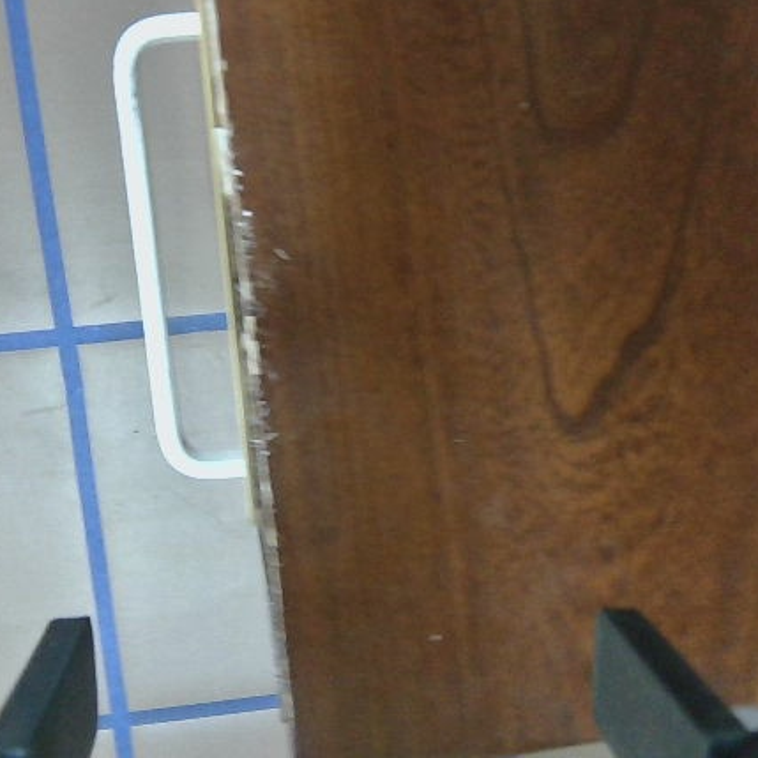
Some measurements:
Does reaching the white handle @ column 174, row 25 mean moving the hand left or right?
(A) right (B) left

(B)

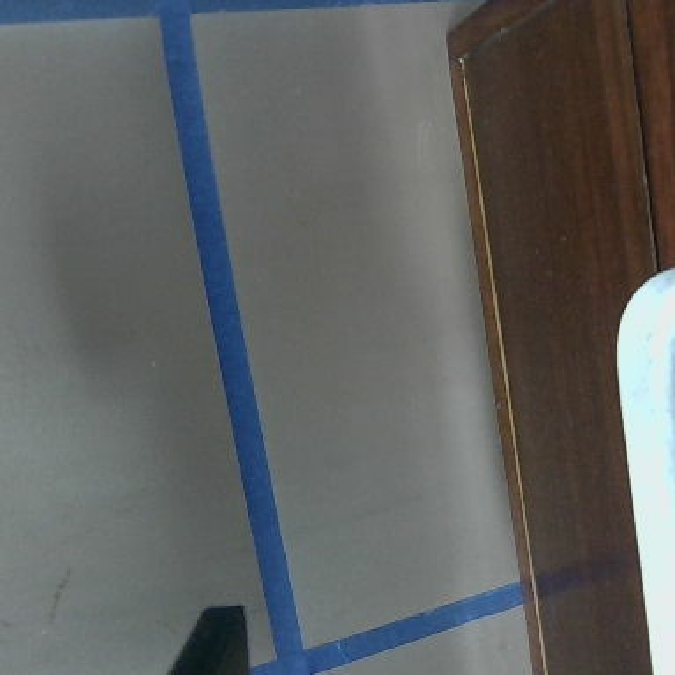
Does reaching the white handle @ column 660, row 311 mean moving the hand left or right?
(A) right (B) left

(A)

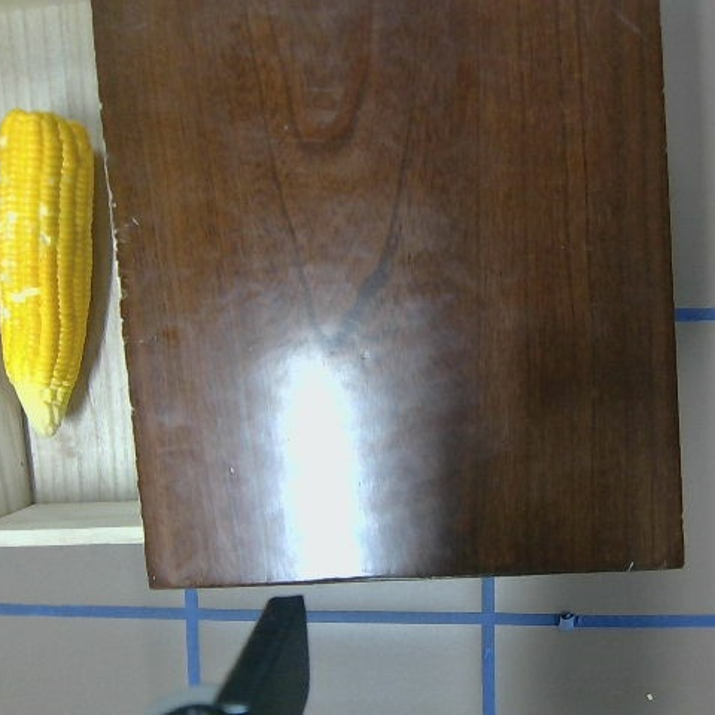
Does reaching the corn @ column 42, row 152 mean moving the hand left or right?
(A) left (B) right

(A)

